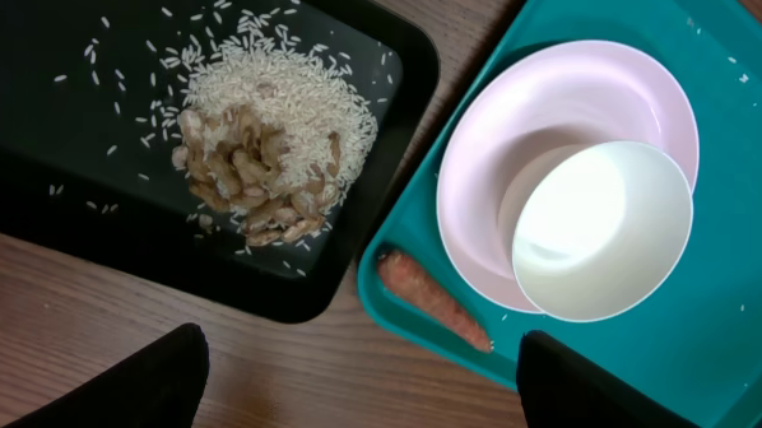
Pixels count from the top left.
alignment offset from the gripper's centerline to the teal tray at pixel [684, 347]: right by 28 cm and down by 20 cm
TCP correction for the black tray at pixel [41, 126]: left by 18 cm and up by 1 cm
end effector centering move for the plate at pixel [588, 92]: right by 15 cm and up by 2 cm
